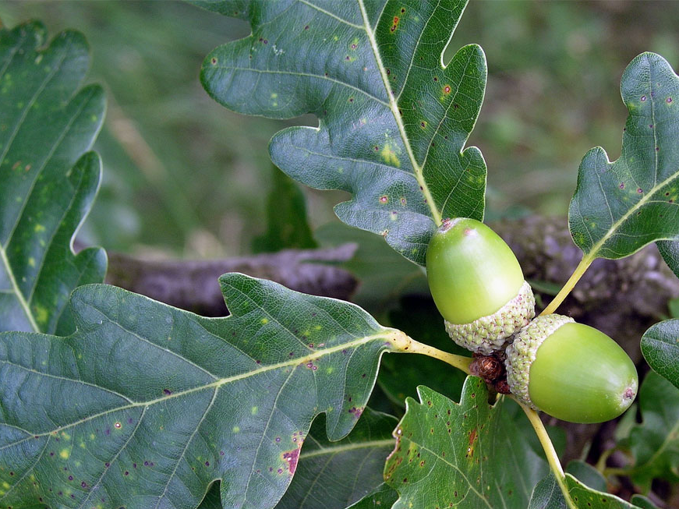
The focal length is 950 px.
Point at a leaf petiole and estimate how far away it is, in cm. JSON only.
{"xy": [427, 350], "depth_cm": 17.4}
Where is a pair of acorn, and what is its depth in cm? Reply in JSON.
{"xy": [525, 337], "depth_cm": 16.9}
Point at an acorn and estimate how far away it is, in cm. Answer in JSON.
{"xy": [570, 370], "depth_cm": 16.4}
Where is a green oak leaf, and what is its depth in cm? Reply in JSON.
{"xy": [468, 505], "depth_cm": 16.2}
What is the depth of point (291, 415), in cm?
16.6
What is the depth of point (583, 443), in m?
0.232
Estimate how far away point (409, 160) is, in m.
0.178
